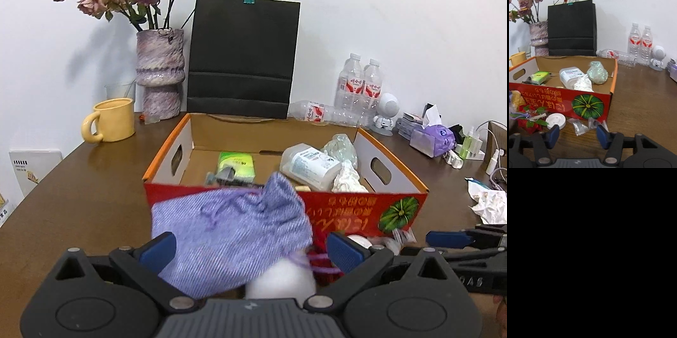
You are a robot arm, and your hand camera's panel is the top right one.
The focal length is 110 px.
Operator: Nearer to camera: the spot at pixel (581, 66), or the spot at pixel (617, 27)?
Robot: spot at pixel (581, 66)
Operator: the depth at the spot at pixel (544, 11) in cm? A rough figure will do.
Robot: 60
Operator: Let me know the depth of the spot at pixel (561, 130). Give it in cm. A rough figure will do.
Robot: 19
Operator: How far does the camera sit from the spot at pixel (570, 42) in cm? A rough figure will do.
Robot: 56
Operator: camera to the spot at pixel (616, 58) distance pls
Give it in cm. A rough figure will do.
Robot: 56
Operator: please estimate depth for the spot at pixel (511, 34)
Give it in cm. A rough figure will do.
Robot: 71
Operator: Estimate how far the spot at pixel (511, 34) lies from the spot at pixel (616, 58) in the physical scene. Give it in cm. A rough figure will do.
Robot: 85
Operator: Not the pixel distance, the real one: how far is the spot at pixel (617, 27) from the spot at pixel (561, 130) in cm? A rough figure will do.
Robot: 60
